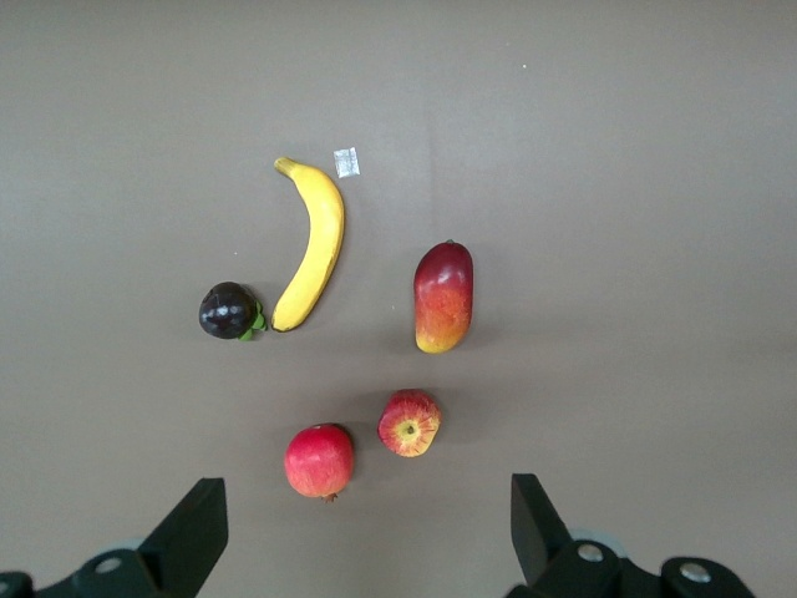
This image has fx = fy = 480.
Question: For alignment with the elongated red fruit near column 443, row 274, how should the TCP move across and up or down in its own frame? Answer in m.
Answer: Go 0.052 m to the right and 0.063 m up.

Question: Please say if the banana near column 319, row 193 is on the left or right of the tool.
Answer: The answer is left.

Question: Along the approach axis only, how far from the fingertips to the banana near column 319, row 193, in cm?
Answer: That'd be 36.2 cm.

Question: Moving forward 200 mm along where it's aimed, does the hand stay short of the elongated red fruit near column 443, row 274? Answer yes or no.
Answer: Yes

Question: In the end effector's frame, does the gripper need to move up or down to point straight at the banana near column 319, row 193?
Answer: In gripper coordinates, pointing straight at the banana near column 319, row 193 requires the gripper to move up.

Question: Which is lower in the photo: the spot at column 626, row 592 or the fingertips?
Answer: The spot at column 626, row 592 is lower in the photo.

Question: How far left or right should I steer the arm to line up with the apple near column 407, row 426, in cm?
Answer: 1.6 cm to the right, more or less.

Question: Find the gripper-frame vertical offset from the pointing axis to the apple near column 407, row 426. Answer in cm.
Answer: The gripper's vertical error to the apple near column 407, row 426, expressed in its own frame, is 10.0 cm down.

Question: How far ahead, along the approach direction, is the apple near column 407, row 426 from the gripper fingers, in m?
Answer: 0.348 m along the approach axis.

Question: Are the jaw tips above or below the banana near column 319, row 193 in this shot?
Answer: The jaw tips appear below the banana near column 319, row 193 in the shot.

